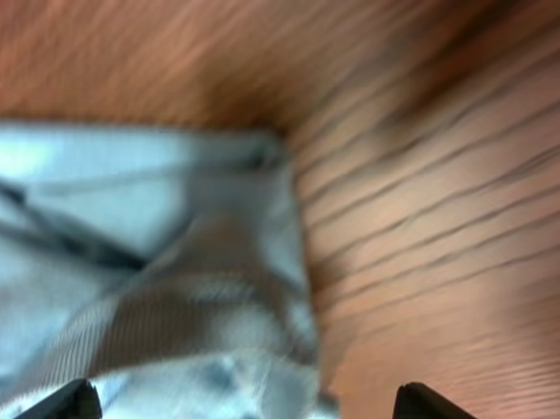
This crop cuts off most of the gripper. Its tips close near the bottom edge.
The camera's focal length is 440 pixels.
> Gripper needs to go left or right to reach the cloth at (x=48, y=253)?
Left.
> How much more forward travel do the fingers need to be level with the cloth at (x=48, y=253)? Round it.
That'd be 6 cm.
